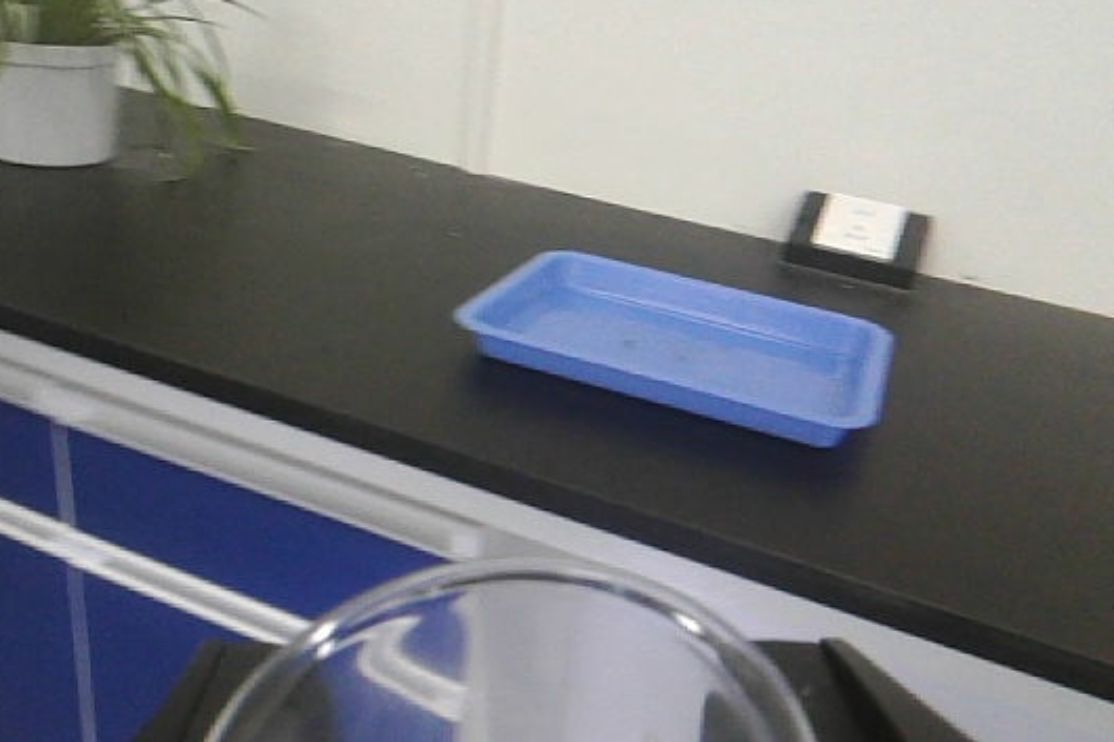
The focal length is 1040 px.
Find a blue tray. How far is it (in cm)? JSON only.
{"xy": [782, 368], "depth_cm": 89.8}
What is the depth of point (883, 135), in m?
1.200
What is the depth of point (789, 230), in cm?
128.3
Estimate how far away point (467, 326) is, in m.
0.803
